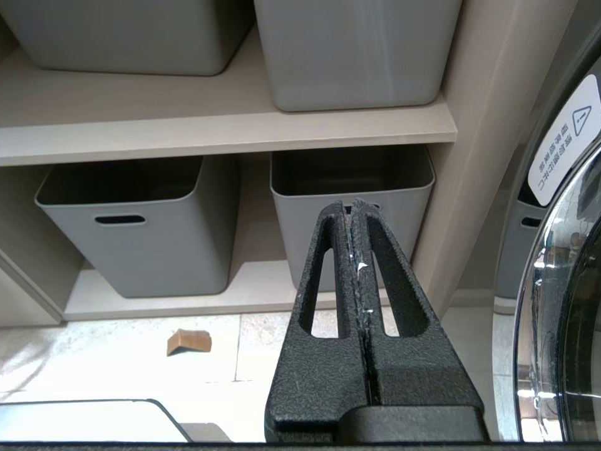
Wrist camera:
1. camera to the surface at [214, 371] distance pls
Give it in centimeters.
It's 79.0 cm away.
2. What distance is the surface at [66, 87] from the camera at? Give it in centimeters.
The depth is 64.2 cm.
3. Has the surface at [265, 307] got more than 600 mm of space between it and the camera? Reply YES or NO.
YES
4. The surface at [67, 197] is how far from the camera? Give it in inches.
27.3 in.
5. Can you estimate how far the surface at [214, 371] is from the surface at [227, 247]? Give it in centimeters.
Looks like 24.5 cm.
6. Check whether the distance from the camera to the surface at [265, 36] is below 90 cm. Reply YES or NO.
YES
